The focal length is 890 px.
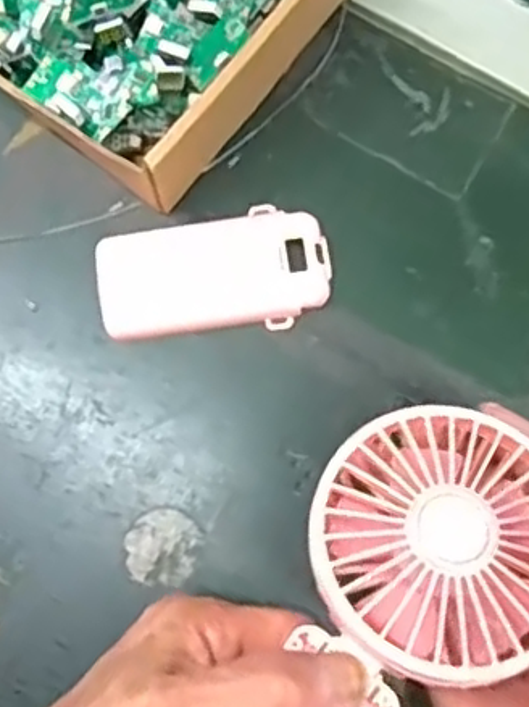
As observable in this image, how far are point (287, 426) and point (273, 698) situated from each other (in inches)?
4.95

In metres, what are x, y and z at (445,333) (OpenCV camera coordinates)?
(0.076, -0.009, 0.377)

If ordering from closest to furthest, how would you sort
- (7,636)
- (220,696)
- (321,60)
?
(220,696) → (7,636) → (321,60)

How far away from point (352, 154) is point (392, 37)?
0.058 meters

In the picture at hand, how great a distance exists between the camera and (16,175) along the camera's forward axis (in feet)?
1.259

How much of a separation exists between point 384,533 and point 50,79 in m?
0.219

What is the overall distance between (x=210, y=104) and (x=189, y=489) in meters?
0.154

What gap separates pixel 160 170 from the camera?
33.8 cm

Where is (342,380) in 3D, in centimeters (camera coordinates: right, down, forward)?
(3.2, 1.1, 37.4)

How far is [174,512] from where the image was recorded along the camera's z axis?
1.196 ft

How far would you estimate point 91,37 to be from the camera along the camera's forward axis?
36.6 centimetres

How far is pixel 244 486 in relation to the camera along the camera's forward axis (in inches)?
14.41

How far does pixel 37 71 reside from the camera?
1.170 feet

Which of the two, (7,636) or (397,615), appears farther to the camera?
(7,636)

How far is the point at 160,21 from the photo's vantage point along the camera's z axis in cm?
36.6

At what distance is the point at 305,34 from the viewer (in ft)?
1.233

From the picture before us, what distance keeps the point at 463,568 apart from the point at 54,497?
16.6 centimetres

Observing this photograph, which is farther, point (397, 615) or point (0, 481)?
point (0, 481)

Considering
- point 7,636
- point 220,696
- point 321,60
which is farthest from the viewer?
point 321,60

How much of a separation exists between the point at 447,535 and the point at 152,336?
0.144 metres

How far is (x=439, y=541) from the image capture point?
293 millimetres

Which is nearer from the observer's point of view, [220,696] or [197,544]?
[220,696]

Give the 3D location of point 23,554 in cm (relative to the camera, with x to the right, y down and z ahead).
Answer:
(-9.7, 8.0, 36.0)
